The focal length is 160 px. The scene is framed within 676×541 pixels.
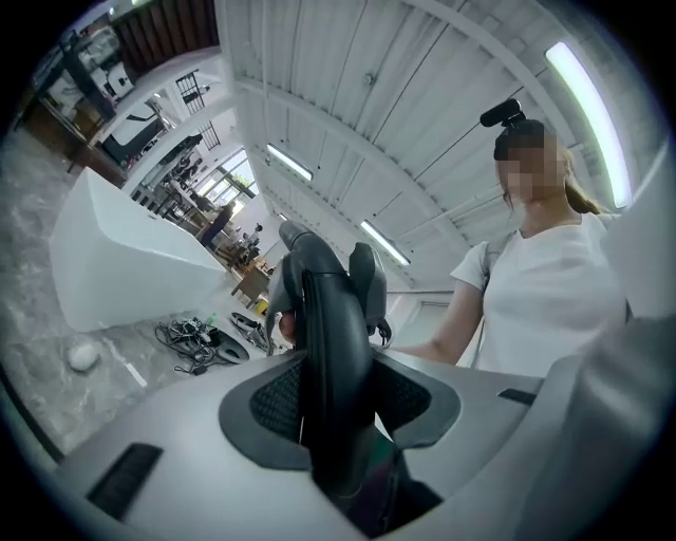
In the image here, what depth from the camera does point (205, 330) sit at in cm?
107.1

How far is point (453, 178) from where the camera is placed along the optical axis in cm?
140.7

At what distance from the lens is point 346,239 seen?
4510mm

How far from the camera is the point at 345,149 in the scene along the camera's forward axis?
2045mm

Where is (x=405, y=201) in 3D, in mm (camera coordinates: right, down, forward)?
(1022, -1062, 2176)

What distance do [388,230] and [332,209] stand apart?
1426 mm

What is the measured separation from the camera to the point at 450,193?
1.589 m

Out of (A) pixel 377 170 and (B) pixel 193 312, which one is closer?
(B) pixel 193 312

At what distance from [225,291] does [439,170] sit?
152.07 inches

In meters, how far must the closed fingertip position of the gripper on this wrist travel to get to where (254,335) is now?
2.318

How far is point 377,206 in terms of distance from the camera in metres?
2.665

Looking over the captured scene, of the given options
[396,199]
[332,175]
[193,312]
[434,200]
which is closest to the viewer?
[193,312]

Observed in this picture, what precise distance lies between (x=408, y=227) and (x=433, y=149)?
140.3 centimetres

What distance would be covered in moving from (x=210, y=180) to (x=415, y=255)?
862.7 centimetres

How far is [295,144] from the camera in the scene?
2.528 metres

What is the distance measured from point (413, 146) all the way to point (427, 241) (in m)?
1.554

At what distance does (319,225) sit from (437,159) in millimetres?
3925

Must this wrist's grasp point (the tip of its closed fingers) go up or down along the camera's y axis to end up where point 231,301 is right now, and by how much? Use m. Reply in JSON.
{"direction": "down", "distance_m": 0.481}

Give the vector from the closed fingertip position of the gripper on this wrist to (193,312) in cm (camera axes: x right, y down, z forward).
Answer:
(-158.2, 39.1, 127.2)

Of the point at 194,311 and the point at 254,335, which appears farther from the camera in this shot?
the point at 254,335

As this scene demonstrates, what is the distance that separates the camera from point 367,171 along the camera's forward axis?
7.149ft

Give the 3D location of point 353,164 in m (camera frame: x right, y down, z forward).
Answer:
(0.256, -1.683, 2.212)

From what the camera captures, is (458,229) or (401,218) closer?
(458,229)

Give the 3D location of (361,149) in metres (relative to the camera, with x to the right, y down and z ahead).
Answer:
(0.314, -1.554, 1.722)

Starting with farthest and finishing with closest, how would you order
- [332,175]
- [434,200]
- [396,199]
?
[332,175] > [396,199] > [434,200]

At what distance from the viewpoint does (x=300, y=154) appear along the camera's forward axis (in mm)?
2711

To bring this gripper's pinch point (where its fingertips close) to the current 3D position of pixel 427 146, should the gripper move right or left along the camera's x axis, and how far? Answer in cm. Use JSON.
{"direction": "right", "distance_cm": 96.6}
